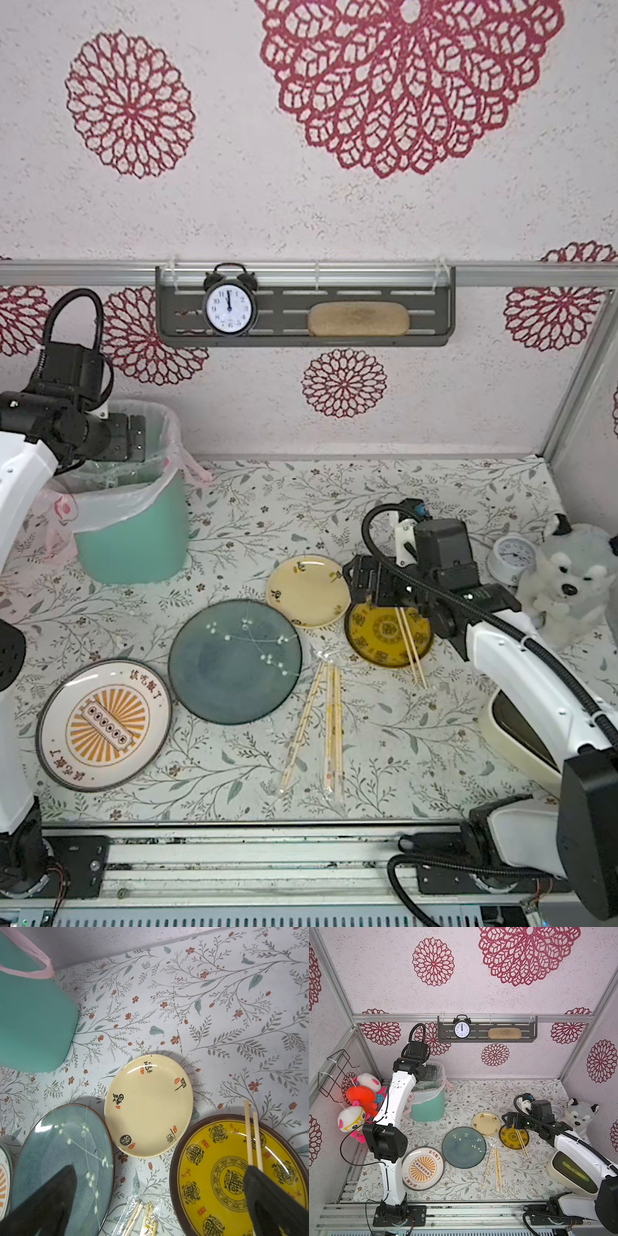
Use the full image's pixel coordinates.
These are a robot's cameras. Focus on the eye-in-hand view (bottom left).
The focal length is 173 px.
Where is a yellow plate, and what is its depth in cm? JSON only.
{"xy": [196, 1167], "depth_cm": 22.9}
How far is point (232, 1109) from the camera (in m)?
0.239
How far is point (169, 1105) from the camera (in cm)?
27.0
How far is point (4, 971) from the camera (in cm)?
25.9
